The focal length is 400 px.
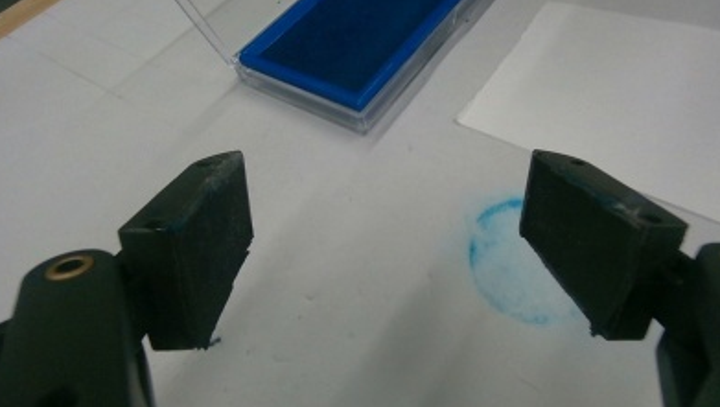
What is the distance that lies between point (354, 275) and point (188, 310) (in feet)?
0.28

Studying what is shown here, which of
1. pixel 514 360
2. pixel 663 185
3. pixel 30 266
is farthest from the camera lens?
pixel 30 266

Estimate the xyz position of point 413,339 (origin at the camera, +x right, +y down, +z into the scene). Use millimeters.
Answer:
(18, 46, 136)

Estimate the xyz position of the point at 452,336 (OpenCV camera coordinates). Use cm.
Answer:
(3.1, 4.5, 13.4)

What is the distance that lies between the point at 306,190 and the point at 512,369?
106 mm

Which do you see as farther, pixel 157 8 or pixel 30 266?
pixel 157 8

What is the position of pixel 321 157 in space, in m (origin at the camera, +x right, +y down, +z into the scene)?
(-0.018, -0.021, 0.186)

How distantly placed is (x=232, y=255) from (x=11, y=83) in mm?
279

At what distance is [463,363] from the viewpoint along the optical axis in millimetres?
129

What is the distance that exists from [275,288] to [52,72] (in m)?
0.23

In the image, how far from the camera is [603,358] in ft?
0.40

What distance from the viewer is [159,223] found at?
6.9 centimetres

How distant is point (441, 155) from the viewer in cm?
17.5

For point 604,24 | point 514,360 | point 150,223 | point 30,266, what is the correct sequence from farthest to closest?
1. point 604,24
2. point 30,266
3. point 514,360
4. point 150,223

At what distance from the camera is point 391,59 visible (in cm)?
19.2

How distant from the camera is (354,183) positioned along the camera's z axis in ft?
0.57

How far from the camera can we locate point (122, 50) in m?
0.26

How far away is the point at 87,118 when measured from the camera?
23.0cm

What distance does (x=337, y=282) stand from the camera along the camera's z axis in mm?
151

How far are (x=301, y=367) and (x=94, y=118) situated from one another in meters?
0.19

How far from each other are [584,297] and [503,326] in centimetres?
5.9

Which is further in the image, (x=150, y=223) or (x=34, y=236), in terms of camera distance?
(x=34, y=236)

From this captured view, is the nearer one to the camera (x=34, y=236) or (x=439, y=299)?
(x=439, y=299)
